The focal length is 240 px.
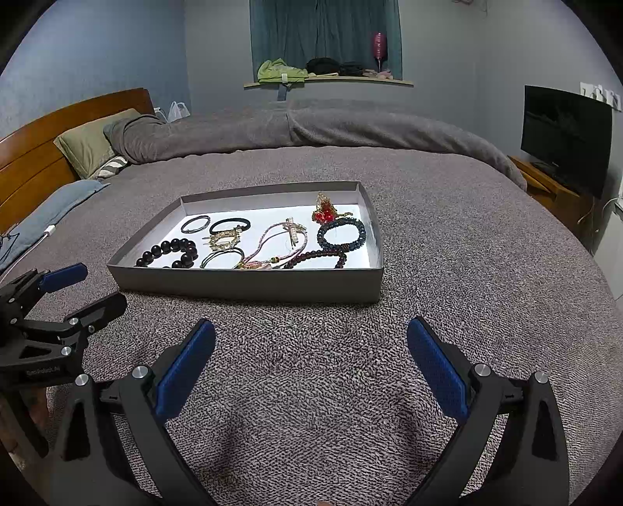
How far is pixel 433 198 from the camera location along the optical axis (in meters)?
0.35

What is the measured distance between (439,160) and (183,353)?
683mm

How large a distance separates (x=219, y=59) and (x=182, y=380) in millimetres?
2740

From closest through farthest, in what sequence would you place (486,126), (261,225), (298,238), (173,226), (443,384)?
1. (443,384)
2. (298,238)
3. (261,225)
4. (173,226)
5. (486,126)

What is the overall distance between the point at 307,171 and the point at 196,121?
101.1 centimetres

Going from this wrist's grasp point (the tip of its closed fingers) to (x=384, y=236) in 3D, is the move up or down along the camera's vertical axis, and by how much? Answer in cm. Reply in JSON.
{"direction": "up", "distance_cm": 5.8}

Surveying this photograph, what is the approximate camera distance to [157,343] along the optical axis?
0.525ft

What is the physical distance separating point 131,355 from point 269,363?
0.408ft

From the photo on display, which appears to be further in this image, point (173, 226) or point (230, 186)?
point (230, 186)

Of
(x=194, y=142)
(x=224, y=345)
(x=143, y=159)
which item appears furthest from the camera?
(x=143, y=159)

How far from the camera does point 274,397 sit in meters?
0.14

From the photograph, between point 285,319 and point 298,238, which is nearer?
point 285,319

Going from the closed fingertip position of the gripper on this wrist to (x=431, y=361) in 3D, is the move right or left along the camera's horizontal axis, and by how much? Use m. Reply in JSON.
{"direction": "right", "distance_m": 0.047}

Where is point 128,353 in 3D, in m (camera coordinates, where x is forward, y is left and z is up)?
(0.151, 0.156, -0.085)

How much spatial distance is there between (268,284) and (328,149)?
586 mm

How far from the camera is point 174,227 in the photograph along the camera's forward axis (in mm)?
337

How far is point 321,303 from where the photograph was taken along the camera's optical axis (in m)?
0.19

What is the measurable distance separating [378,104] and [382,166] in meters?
0.91

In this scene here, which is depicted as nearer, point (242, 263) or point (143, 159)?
point (242, 263)

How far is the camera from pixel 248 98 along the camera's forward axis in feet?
6.46

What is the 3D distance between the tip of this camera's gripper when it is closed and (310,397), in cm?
5.7

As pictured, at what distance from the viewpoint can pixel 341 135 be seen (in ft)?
2.24

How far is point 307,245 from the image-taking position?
265mm

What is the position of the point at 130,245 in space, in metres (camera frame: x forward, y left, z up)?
(0.247, 0.231, 0.012)

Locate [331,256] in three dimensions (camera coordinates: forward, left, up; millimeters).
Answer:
(241, -23, -1)

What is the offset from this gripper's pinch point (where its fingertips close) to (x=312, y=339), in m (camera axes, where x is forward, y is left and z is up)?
(0.039, -0.001, -0.025)

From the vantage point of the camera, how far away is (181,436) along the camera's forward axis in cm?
11.2
